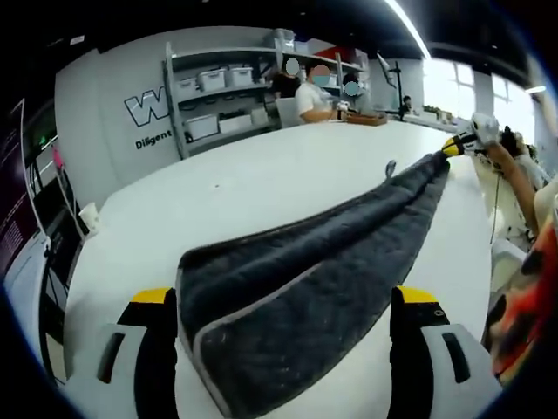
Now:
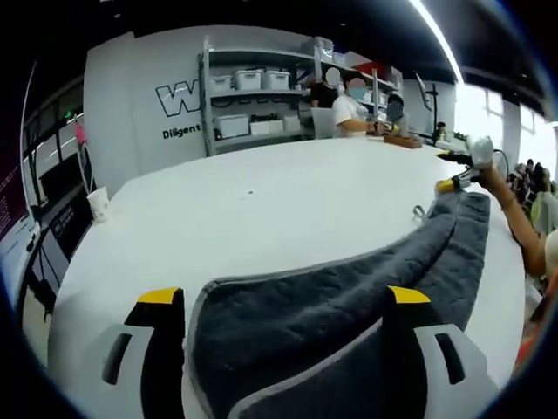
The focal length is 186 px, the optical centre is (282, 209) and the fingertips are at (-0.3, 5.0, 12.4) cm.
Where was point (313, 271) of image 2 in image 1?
[267, 235]
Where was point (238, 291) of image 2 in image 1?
[208, 259]
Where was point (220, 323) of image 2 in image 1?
[194, 281]
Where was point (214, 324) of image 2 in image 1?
[191, 282]
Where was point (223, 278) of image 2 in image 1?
[193, 249]
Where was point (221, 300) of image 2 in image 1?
[194, 267]
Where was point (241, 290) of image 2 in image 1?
[210, 258]
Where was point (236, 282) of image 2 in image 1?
[204, 250]
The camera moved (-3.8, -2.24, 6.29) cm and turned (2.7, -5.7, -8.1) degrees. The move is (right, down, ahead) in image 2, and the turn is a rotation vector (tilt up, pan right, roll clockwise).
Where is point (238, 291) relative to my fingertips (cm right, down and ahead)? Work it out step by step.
Same point in image 1: (208, 259)
Lens distortion: too large to triangulate
Estimated depth ≈ 17.4 cm
Right of the camera ≈ -4.6 cm
Down from the camera ≈ 8.5 cm
Offset = (right, down, depth) − fingertips = (-4.6, 8.5, 17.4) − (-0.3, 5.0, 12.4) = (-4.3, 3.5, 5.0) cm
Between the fingers? no
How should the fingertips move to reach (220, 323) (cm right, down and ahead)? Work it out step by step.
Same point in image 1: (194, 281)
Lens distortion: too large to triangulate
Estimated depth ≈ 14.0 cm
Right of the camera ≈ -5.8 cm
Down from the camera ≈ 10.4 cm
Offset = (right, down, depth) − fingertips = (-5.8, 10.4, 14.0) − (-0.3, 5.0, 12.4) = (-5.5, 5.4, 1.6) cm
Between the fingers? no
